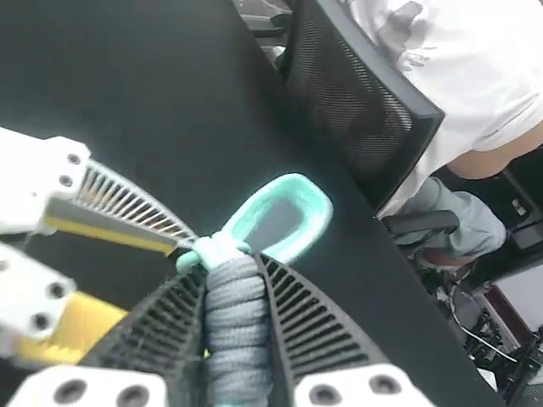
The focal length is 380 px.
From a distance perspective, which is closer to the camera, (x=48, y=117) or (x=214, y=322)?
(x=214, y=322)

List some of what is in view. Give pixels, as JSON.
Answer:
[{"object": "black mesh chair", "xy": [365, 111]}]

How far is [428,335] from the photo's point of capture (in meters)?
0.47

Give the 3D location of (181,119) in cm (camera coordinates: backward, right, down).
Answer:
(-47.9, -12.2, -10.6)

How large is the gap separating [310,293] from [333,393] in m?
0.03

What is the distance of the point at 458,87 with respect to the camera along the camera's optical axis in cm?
48.1

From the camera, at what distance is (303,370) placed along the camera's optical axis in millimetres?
82

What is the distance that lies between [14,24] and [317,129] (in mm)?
403

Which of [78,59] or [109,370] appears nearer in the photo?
[109,370]

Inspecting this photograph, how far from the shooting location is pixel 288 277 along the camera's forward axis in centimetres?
11.2

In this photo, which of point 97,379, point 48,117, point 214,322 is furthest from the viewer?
point 48,117

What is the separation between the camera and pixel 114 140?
426 millimetres

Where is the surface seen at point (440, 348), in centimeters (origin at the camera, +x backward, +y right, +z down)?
(-46.5, 19.6, 17.5)

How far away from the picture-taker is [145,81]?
1.594 ft

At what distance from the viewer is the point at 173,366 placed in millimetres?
82

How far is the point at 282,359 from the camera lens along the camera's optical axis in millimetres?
86

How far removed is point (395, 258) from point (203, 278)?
436mm

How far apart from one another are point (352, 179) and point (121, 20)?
1.268 ft
